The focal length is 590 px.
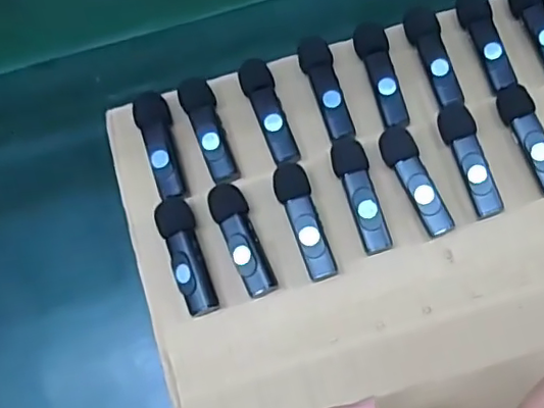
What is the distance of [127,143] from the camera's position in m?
0.360

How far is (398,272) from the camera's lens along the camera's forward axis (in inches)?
12.24

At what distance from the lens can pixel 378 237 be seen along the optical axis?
307 mm

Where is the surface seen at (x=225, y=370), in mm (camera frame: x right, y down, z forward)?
(-22, 88, 311)

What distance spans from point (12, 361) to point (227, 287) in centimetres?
14.4

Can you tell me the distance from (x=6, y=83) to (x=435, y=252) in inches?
11.43

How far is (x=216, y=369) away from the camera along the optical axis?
0.312 m

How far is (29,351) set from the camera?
374mm

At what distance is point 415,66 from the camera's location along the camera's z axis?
0.337 meters

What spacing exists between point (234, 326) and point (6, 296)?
0.152m

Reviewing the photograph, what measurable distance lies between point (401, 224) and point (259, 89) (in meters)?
0.112

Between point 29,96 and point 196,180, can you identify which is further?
point 29,96

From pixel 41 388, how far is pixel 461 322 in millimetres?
251

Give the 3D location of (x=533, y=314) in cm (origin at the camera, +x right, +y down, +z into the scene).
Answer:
(13.8, 5.8, 28.9)

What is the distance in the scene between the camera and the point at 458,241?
30.8 centimetres

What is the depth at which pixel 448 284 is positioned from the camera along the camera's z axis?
304mm

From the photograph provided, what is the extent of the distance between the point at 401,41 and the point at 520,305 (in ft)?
0.549

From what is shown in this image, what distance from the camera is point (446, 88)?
1.064 feet

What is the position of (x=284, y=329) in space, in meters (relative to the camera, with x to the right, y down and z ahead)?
(0.009, 0.068, 0.314)
